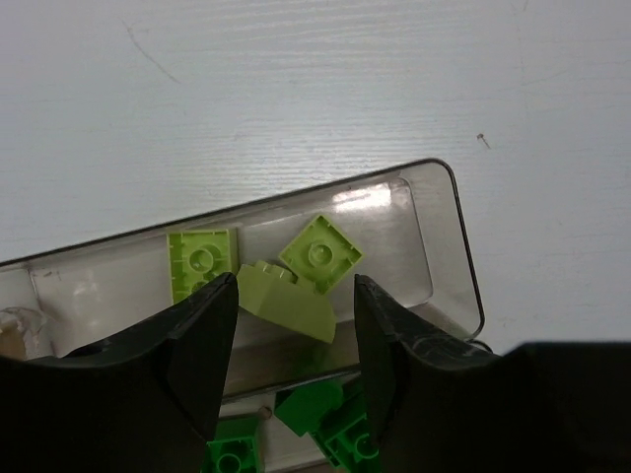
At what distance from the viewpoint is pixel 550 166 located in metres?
0.217

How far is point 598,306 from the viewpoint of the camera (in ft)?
0.736

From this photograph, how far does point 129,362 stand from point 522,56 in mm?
242

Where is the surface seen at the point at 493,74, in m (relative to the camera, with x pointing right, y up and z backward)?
(0.103, 0.092, -0.213)

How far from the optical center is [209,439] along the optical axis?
110mm

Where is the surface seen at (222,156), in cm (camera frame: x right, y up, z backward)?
(-4.8, 4.7, -21.4)

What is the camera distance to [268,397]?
0.225 metres

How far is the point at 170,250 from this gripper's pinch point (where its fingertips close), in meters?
0.077

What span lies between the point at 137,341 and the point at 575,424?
0.077 metres

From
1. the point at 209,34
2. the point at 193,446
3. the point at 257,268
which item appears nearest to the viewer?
the point at 193,446

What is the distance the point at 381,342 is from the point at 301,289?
3.73 inches

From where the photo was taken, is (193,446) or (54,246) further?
(54,246)

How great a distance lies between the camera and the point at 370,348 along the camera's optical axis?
0.105m

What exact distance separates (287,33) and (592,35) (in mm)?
168

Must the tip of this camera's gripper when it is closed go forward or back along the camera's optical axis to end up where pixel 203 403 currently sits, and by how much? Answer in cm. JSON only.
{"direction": "back", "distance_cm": 4.7}

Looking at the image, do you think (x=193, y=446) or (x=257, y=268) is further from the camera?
(x=257, y=268)

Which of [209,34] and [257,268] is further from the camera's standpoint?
[209,34]

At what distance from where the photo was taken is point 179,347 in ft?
0.277

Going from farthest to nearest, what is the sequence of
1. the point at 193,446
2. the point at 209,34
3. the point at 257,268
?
1. the point at 209,34
2. the point at 257,268
3. the point at 193,446

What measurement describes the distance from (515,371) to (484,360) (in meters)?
0.033

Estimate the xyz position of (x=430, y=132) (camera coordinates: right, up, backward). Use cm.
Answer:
(6.8, 6.0, -21.5)

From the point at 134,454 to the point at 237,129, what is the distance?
0.576ft

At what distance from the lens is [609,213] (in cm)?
22.0

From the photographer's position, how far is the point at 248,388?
0.168 meters

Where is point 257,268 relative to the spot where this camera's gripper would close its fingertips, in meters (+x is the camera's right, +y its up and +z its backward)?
(-0.019, 0.003, -0.037)

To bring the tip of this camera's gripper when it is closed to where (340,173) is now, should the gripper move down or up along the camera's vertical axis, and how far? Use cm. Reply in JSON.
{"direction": "up", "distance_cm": 5.4}

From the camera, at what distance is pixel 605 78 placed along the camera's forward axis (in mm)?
214
